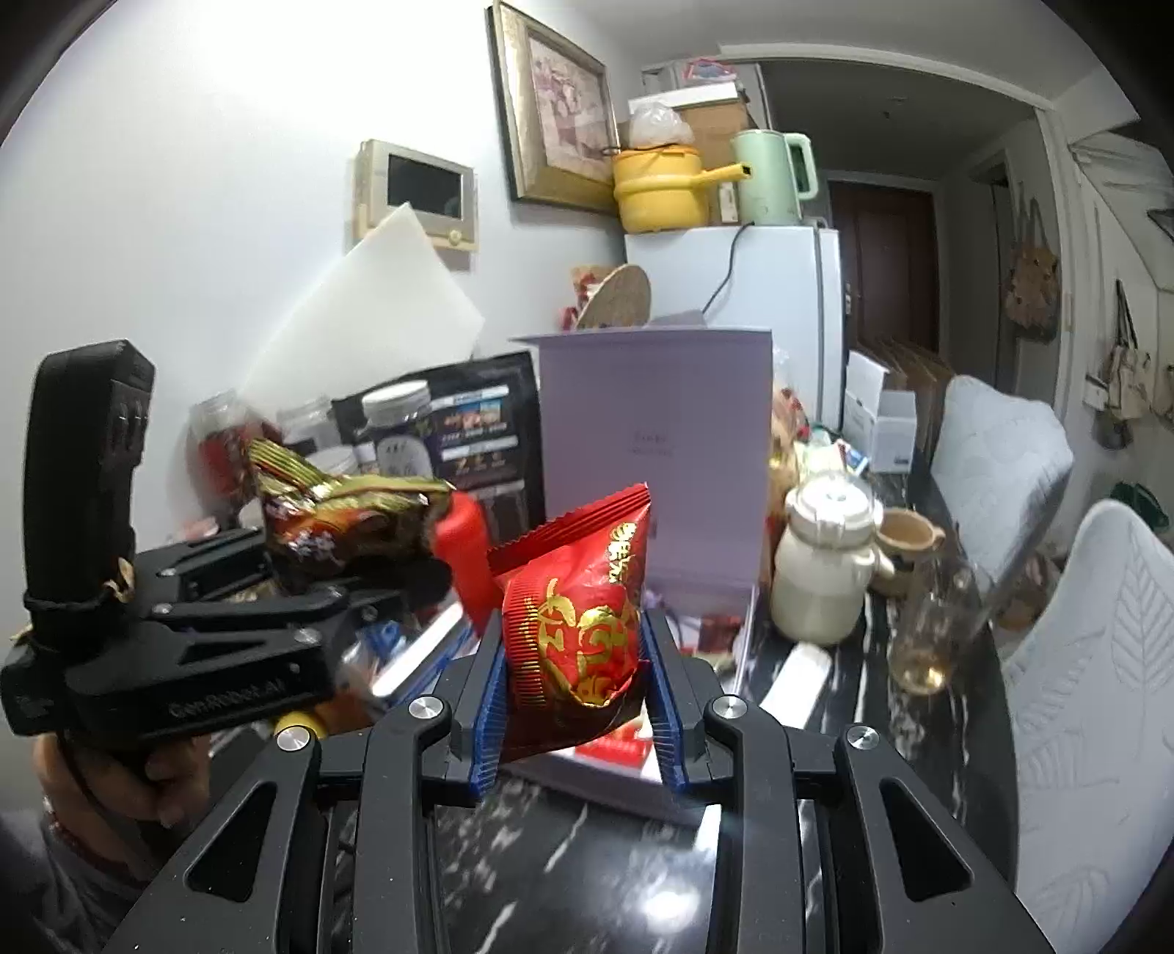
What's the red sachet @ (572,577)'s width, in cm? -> I'd say 3.2cm.
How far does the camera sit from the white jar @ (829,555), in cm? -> The depth is 34.0cm.
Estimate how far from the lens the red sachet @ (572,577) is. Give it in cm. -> Somewhere near 10.3cm.
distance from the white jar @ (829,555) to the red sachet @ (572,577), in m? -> It comes to 0.321m.
